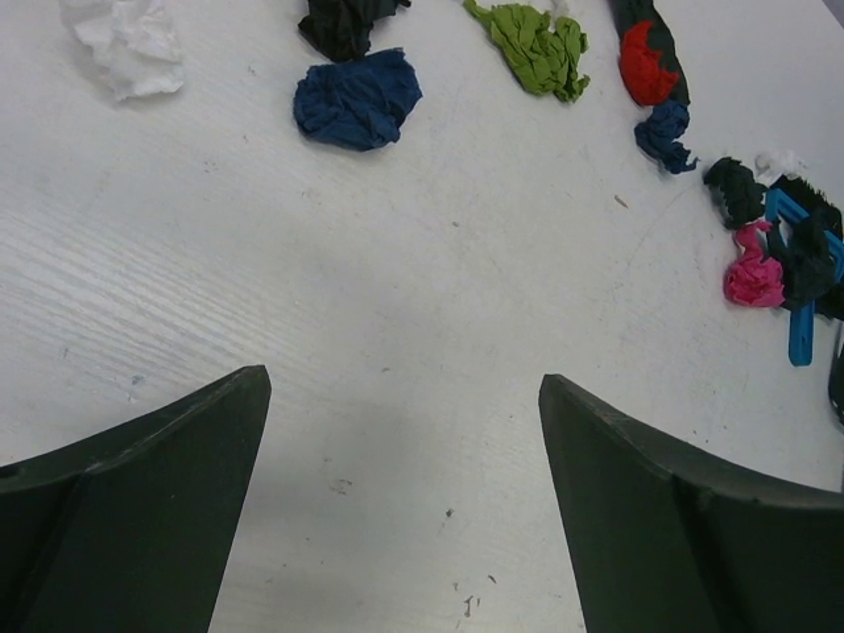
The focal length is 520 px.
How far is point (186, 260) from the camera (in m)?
0.190
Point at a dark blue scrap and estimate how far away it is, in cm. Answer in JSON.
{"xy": [350, 104], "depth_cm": 21.0}
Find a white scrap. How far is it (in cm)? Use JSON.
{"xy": [129, 33], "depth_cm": 18.9}
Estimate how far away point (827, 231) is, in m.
0.422
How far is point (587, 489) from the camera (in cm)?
10.7
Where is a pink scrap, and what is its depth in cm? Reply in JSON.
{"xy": [754, 276], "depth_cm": 34.4}
